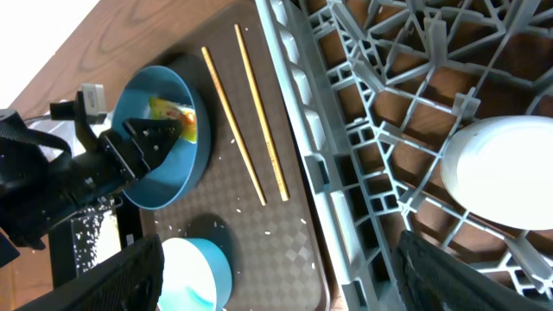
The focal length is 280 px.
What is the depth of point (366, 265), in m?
0.224
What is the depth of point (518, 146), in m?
0.140
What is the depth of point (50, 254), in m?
0.574
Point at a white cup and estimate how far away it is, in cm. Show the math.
Position in the image: (501, 173)
Opposite edges: (496, 117), (496, 222)
Span in pixels = 222 - 117 = 105 px
Real span ≈ 5.6 cm
Depth = focal length * real span / span in pixels = 280 * 5.6 / 105 = 14.9 cm
